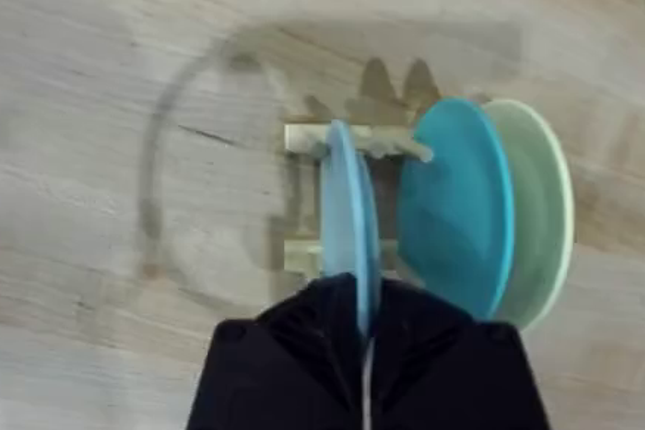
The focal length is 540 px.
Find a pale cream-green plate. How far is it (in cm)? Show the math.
Location: (542, 195)
Edges: (526, 105), (539, 321)
Apparent size = √((539 - 526)² + (321 - 105)²) = 216 px
Actual size ≈ 9.4 cm
Distance from the camera = focal length · actual size / apparent size = 540 · 9.4 / 216 = 23.5 cm
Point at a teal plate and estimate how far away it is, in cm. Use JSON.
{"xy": [457, 217], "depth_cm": 24.7}
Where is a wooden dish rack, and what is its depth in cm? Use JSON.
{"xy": [311, 140], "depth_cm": 29.1}
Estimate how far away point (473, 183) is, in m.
0.234
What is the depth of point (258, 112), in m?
0.298
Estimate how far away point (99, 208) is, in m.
0.298
